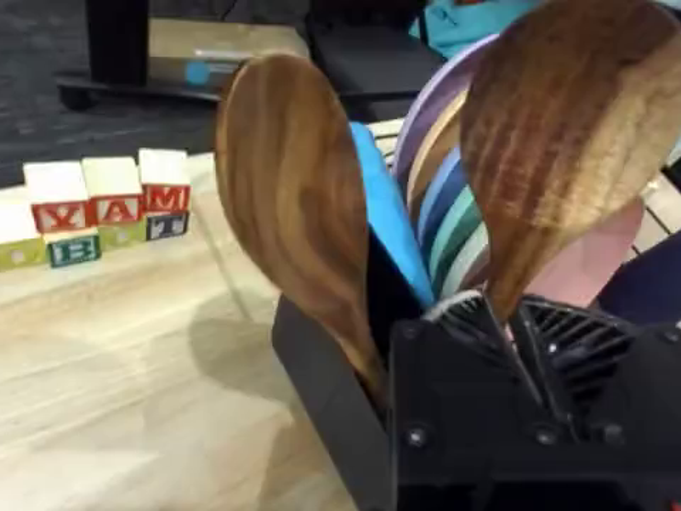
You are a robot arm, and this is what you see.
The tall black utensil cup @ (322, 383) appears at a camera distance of 0.273 m.
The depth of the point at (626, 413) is 0.124 m.
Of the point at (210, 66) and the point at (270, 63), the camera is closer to the point at (270, 63).
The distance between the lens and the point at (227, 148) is 0.161 m.
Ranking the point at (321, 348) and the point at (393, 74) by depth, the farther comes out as the point at (393, 74).
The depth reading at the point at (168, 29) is 1.715 m.
